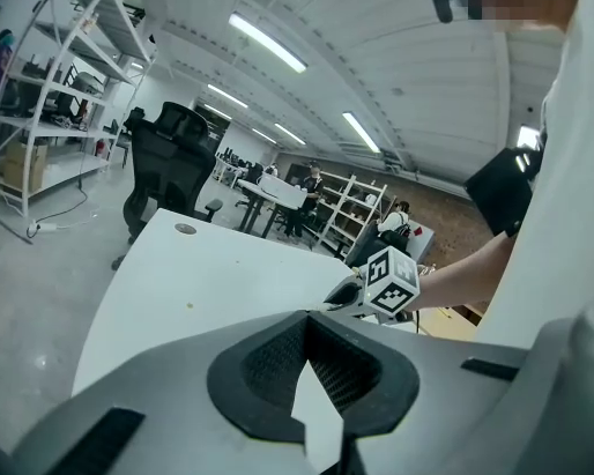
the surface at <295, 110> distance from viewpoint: 3.65 m
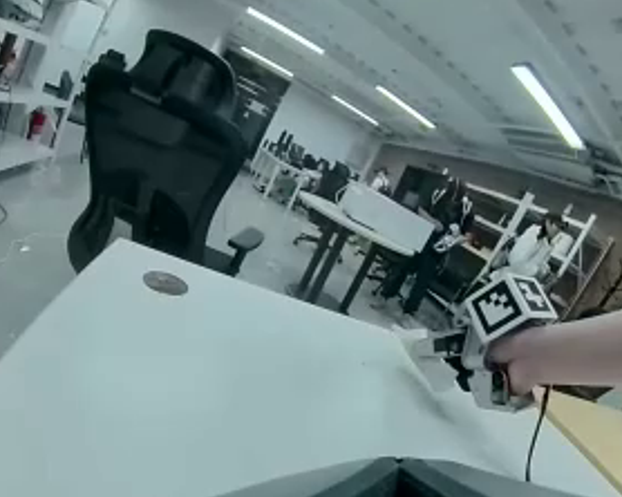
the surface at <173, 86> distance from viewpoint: 0.80 m
